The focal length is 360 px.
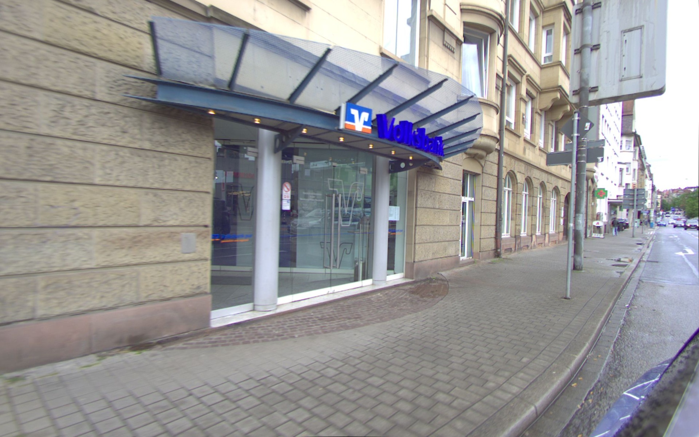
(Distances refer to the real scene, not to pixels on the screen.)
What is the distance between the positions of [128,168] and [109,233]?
2.11 ft

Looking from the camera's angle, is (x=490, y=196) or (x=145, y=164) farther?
(x=490, y=196)

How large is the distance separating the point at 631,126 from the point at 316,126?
215ft

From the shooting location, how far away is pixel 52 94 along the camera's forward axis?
3163 millimetres

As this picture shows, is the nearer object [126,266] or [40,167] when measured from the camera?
[40,167]

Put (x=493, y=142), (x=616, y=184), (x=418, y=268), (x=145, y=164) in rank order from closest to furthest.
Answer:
(x=145, y=164)
(x=418, y=268)
(x=493, y=142)
(x=616, y=184)

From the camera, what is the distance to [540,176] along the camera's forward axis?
15.6m

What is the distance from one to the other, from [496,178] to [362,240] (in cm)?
572

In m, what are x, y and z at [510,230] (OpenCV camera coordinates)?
(6.23, 0.59, 13.59)

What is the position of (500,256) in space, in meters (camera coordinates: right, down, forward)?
(5.07, 1.31, 11.77)

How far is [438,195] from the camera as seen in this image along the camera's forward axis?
28.2 ft

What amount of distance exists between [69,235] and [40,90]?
48.2 inches

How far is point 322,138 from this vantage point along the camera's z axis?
546 cm

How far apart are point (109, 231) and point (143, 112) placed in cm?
120

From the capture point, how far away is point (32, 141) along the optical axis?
10.1ft

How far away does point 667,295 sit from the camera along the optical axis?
7079 millimetres

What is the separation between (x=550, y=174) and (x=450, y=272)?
36.9ft

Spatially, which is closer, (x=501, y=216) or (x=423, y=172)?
(x=423, y=172)

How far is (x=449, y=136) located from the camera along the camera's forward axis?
685 cm

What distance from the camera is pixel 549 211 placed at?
1698 cm

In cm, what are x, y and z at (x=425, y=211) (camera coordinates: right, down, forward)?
(180, -6, 812)

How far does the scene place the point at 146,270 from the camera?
12.5ft

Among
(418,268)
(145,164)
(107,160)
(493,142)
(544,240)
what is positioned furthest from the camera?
(544,240)
